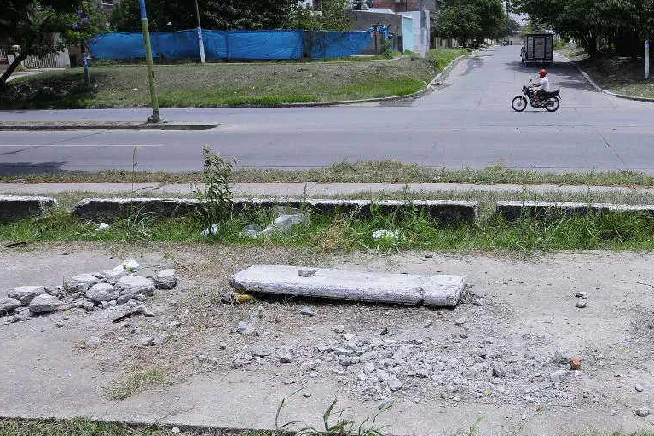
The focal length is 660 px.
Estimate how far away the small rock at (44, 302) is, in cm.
532.0
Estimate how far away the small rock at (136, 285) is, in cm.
569.1
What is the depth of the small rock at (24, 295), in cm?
551.2
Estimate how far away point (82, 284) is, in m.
5.707
